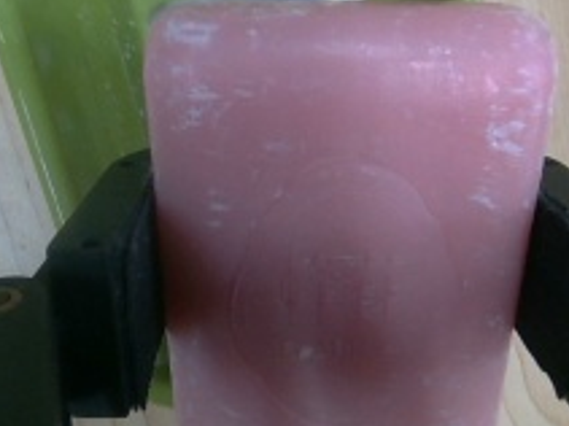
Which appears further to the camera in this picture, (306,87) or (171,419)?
(171,419)

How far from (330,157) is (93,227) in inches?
1.21

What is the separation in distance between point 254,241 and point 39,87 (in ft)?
0.196

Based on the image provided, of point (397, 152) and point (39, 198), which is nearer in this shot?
point (397, 152)

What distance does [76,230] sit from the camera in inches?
2.89

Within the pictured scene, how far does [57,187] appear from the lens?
11.5cm

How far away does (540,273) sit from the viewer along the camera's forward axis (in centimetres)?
8.2

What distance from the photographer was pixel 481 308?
0.261 feet

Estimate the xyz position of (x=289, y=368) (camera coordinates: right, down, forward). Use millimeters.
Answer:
(1, 21, 83)

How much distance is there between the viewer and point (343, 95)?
6.9cm

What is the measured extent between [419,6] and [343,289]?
0.123 ft

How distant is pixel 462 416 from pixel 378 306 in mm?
22

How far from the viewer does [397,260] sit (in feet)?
0.251

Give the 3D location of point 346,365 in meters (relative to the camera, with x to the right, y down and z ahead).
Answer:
(0.009, 0.021, 0.082)

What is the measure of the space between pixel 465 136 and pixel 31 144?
8.2 centimetres

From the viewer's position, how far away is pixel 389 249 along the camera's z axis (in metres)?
0.076

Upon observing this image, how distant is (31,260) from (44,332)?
98mm

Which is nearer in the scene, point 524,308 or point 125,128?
point 524,308

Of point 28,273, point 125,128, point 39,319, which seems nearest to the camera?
point 39,319

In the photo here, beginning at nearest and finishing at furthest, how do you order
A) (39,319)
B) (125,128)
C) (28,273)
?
(39,319)
(125,128)
(28,273)

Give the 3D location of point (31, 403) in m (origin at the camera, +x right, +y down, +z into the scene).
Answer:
(-0.023, 0.017, 0.056)

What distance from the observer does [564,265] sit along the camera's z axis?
0.251 ft

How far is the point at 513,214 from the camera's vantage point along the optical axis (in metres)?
0.075
